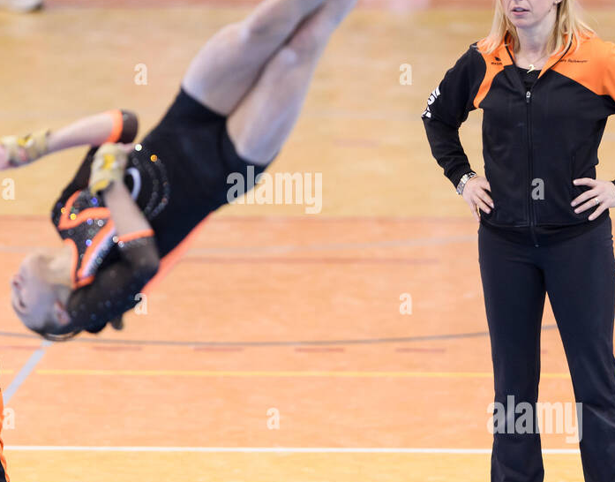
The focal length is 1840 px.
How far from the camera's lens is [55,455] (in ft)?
19.6

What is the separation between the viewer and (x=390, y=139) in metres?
9.73

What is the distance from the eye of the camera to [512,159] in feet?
15.4

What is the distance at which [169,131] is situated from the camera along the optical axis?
4634mm

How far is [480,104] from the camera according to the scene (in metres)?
4.75

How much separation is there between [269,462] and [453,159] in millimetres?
1459

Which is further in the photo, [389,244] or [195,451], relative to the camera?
[389,244]

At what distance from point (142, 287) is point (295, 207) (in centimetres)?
445

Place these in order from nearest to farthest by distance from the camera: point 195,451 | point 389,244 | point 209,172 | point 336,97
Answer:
point 209,172, point 195,451, point 389,244, point 336,97

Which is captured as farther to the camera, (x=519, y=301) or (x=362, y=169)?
(x=362, y=169)

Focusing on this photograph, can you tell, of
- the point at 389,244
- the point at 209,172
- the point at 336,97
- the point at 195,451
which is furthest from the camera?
the point at 336,97

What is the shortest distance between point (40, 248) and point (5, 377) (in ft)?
4.44

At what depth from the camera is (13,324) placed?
23.7 feet

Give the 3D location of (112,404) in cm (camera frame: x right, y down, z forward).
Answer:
(-68, 57, 643)

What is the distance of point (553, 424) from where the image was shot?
635cm

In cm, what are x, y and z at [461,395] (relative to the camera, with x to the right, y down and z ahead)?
(55, 54, 652)

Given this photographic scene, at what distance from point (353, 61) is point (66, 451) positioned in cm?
551

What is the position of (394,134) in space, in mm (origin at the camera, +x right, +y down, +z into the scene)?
(465, -567, 9820)

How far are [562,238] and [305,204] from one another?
4.12m

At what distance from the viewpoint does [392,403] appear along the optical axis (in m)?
6.46

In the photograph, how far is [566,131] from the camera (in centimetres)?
467

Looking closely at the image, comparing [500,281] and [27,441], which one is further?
[27,441]

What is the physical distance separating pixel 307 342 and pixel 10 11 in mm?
5735
